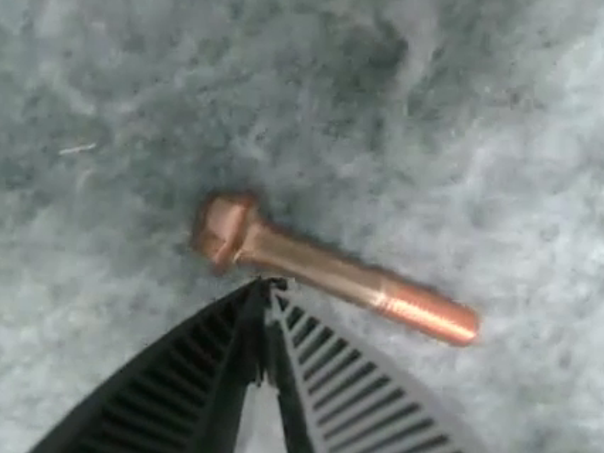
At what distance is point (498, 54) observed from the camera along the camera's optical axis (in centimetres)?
14.7

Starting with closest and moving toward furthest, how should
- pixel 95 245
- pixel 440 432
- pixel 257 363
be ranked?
pixel 440 432
pixel 257 363
pixel 95 245

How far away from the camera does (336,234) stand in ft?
0.503

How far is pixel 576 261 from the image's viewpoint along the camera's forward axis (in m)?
0.164

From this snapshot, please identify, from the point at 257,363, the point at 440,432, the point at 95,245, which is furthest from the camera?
the point at 95,245

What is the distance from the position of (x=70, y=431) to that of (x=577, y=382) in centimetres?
13.6

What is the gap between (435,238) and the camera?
157 millimetres

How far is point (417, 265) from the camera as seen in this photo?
0.158 metres

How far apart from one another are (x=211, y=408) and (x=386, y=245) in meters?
0.070

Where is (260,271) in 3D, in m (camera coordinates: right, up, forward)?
(-0.010, -0.011, 0.152)

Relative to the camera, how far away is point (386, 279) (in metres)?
0.151

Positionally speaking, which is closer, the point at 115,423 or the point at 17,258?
the point at 115,423

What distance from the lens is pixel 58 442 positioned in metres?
0.087

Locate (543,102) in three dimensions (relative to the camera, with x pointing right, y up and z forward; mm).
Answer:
(57, 29, 152)

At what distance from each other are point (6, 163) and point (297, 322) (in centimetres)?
7.3

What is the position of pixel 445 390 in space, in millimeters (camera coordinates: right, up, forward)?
(38, -43, 169)

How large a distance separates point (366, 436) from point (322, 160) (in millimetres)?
73

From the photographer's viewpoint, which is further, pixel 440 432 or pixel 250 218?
pixel 250 218

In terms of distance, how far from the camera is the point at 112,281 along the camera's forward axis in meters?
0.148

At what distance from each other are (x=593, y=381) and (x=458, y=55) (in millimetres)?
95

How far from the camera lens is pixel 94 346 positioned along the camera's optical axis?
0.497 ft

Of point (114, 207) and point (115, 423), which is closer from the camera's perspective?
point (115, 423)
